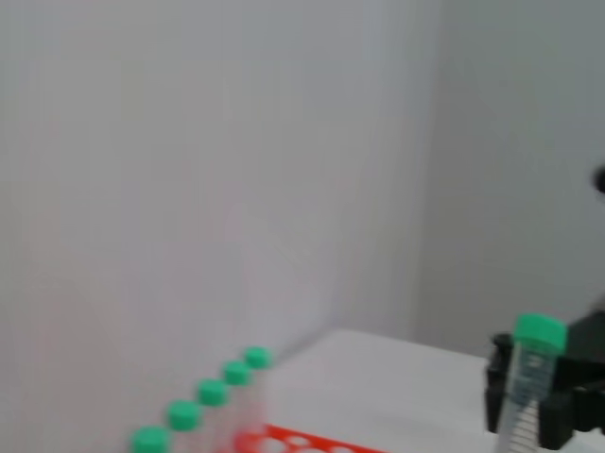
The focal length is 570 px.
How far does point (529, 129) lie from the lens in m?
1.060

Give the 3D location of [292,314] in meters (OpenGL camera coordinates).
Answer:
(-0.005, -0.108, -0.719)

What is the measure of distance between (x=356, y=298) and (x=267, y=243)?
29.8 cm

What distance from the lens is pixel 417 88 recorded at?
3.383ft

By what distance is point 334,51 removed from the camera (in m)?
0.735

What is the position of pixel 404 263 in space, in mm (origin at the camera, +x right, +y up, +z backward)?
(204, -66, -1089)

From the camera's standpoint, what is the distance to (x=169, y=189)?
50.1 centimetres

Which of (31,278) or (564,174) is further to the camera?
(564,174)

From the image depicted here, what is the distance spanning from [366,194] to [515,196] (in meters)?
0.360

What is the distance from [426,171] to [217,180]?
2.219 feet

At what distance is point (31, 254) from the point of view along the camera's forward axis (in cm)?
39.3

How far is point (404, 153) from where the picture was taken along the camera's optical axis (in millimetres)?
1013

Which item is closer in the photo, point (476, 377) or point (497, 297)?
point (476, 377)

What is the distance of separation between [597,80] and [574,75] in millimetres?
39

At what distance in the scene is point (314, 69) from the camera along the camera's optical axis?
0.696 meters

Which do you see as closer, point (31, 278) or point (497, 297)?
point (31, 278)

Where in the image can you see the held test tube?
[527, 392]

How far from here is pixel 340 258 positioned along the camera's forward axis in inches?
32.85
